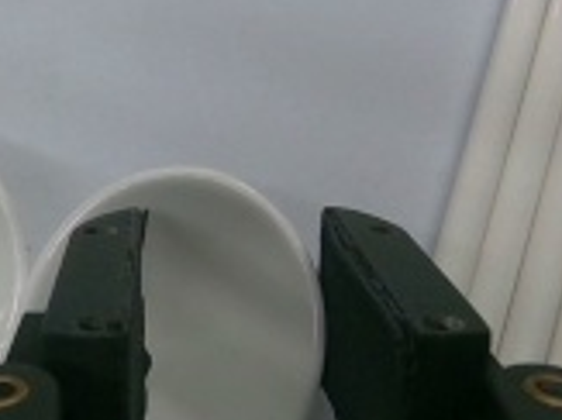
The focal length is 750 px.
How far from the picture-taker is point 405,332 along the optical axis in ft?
0.237

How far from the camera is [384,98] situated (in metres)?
0.142

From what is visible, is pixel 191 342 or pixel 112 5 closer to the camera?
pixel 191 342

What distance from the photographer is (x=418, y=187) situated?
0.133m

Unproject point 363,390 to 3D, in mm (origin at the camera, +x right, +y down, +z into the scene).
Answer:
(8, 19, 82)

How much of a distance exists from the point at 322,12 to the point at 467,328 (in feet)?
0.310

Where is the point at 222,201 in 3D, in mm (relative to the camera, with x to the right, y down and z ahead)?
(-8, -1, 95)

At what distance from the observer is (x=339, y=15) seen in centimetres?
15.1

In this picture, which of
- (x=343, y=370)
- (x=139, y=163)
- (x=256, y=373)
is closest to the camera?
(x=343, y=370)

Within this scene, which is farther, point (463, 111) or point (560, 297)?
point (463, 111)

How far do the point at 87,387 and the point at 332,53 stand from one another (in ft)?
0.315

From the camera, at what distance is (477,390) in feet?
0.239

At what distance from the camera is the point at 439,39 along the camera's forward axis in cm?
14.8

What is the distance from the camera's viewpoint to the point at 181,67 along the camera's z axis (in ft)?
0.475

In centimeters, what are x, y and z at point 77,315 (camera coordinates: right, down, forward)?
(-2.0, 1.0, 7.0)

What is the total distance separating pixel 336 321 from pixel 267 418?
2.8 centimetres

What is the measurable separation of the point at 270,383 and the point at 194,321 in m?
0.018

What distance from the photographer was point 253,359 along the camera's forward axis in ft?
0.352

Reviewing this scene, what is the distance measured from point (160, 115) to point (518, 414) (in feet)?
0.300

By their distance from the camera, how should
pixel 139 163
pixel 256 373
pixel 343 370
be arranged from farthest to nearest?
1. pixel 139 163
2. pixel 256 373
3. pixel 343 370

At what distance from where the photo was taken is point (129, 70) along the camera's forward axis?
0.474 ft

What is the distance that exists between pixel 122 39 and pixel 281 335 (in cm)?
7.8

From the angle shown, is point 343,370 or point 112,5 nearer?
point 343,370
